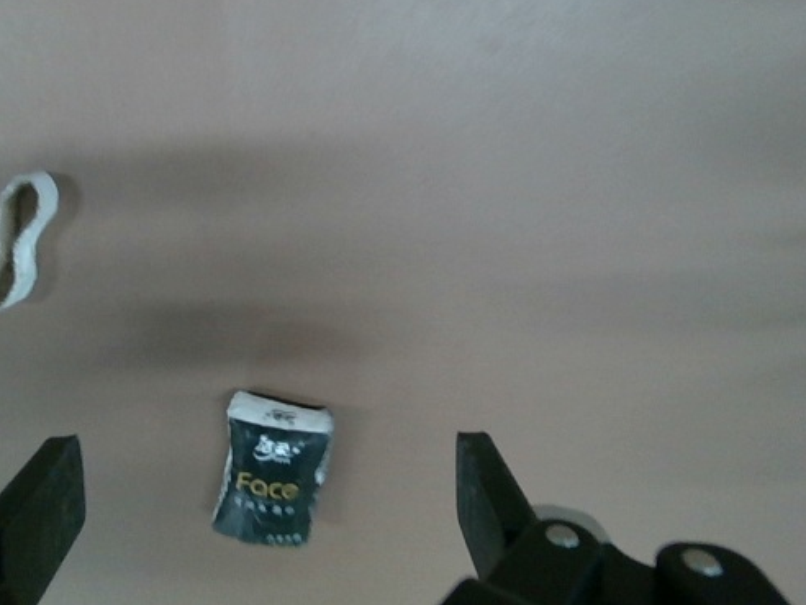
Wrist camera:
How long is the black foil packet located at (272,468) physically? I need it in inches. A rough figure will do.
About 3 inches.
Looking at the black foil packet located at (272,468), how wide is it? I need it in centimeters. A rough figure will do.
About 5 centimeters.
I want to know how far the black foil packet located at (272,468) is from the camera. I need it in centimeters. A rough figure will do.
About 32 centimeters.
